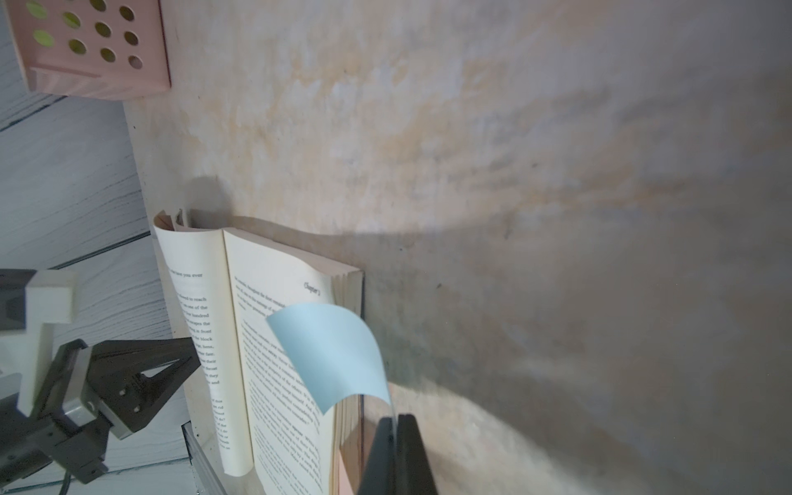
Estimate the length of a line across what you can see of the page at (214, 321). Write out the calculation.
Actual size ≈ 19.4 cm
Opposite edges: (189, 232), (252, 455)
Size in pixels = √((252 - 189)² + (455 - 232)²) = 232 px
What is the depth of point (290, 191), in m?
0.149
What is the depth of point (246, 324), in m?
0.200
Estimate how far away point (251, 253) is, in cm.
17.1
